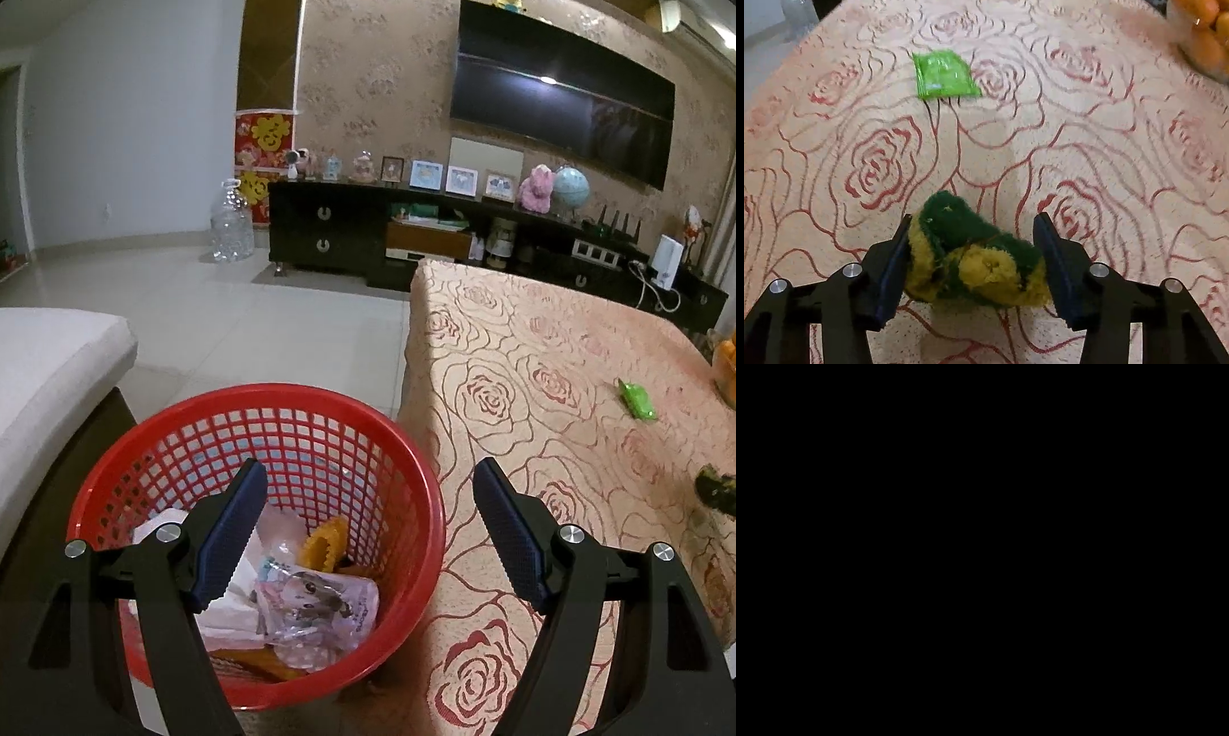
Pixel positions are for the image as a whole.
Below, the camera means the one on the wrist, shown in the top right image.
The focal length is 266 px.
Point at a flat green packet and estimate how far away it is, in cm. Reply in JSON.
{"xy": [945, 74], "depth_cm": 21.1}
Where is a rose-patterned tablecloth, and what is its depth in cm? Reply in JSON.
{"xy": [1086, 131], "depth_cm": 18.7}
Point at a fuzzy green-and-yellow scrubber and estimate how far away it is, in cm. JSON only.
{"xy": [975, 260], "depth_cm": 8.5}
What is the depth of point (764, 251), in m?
0.134
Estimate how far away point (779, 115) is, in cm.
22.4
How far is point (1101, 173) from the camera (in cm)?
16.3
